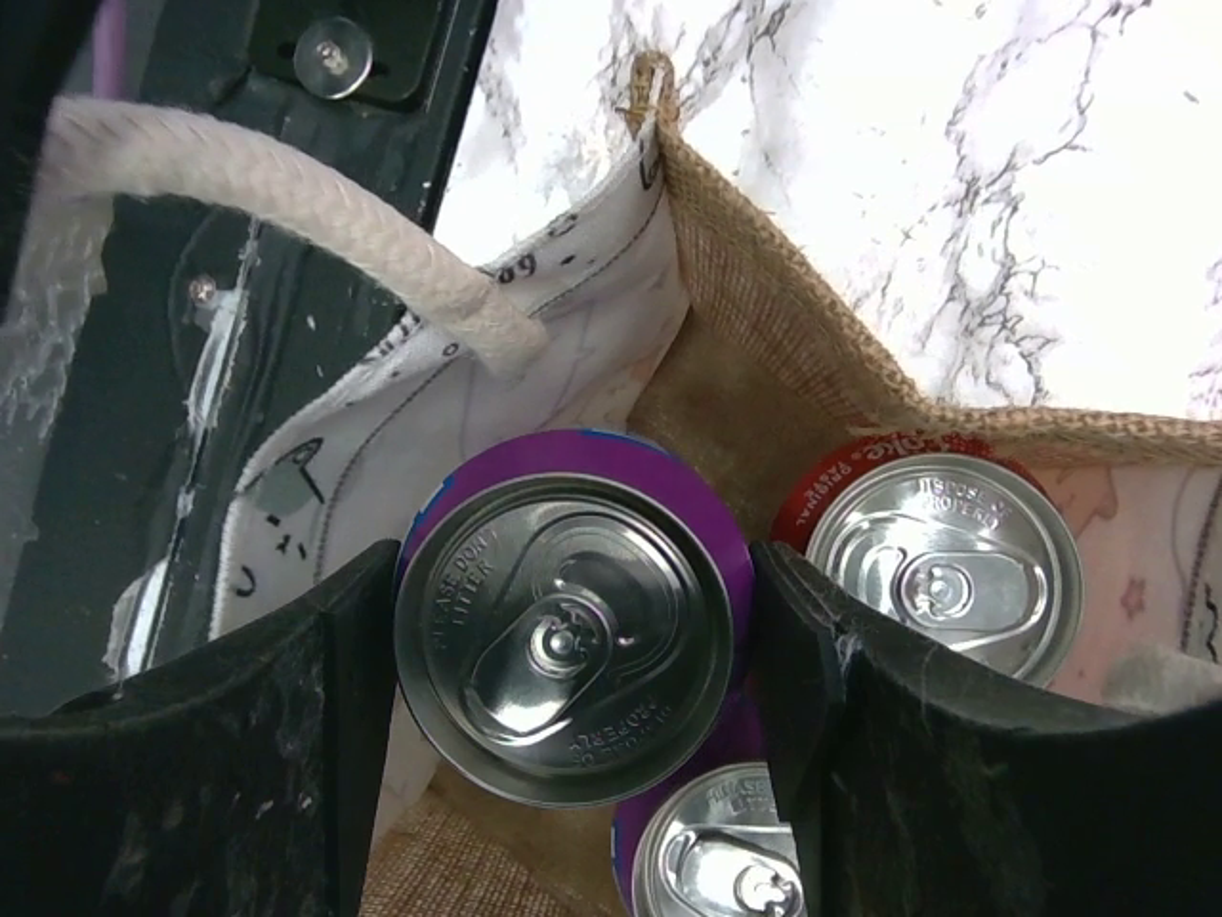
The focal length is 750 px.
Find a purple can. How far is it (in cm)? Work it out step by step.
Pixel: (575, 568)
Edge pixels: (547, 805), (593, 432)
Size in the image = √((593 − 547)² + (805 − 432)²) = 376 px
Physical size ≈ 6.1 cm
Distance = focal length × physical size / size in the image = 750 × 6.1 / 376 = 12.2 cm
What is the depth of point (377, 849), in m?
0.223
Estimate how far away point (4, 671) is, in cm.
29.6
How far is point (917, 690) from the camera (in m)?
0.074
